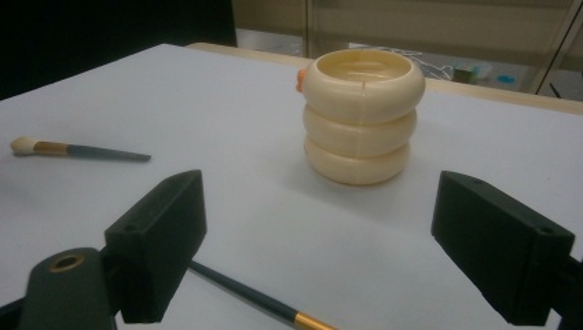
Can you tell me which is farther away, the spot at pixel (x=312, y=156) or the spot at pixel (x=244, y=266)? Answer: the spot at pixel (x=312, y=156)
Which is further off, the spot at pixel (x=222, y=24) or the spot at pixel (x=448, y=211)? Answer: the spot at pixel (x=222, y=24)
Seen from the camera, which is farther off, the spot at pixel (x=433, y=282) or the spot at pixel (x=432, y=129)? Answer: the spot at pixel (x=432, y=129)
